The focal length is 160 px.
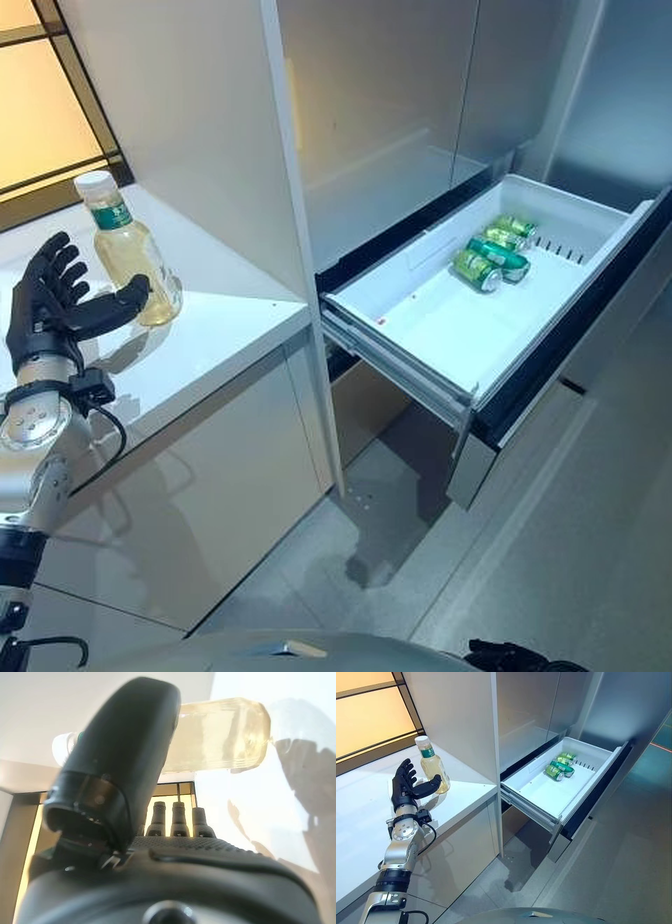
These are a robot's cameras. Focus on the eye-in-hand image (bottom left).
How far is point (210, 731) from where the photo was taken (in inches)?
4.63

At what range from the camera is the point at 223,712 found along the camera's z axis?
11.5cm
